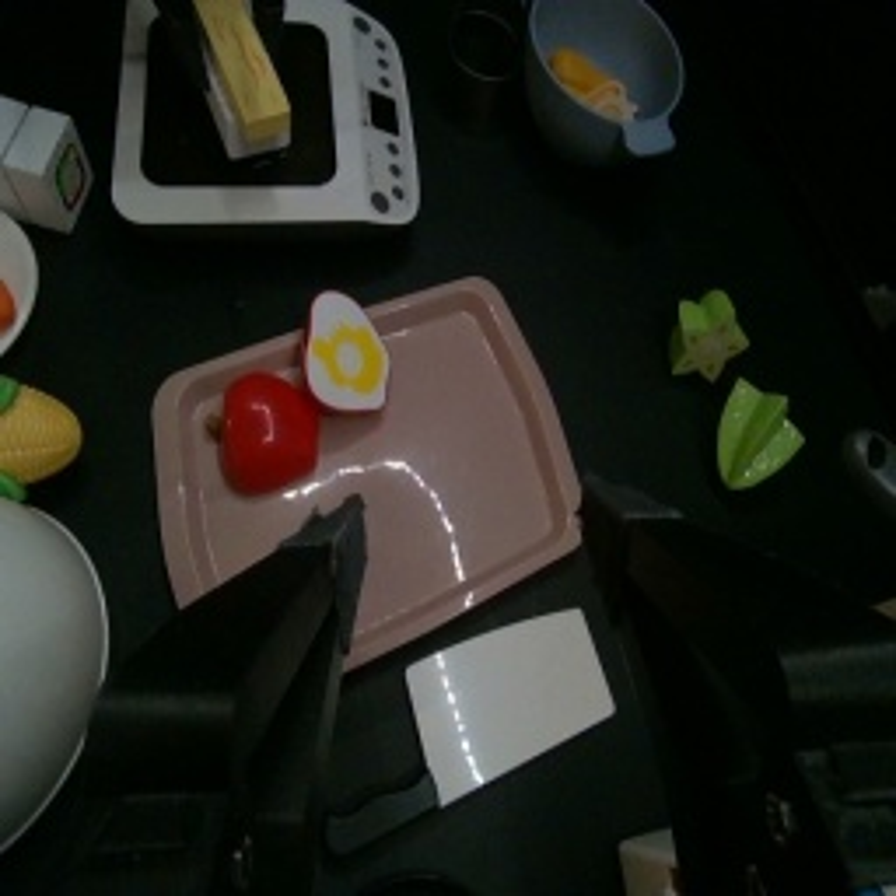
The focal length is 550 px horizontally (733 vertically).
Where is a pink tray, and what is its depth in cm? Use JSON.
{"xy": [474, 439], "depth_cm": 33.4}
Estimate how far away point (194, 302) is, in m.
0.330
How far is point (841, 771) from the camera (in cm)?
6.9
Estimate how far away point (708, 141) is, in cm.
48.9
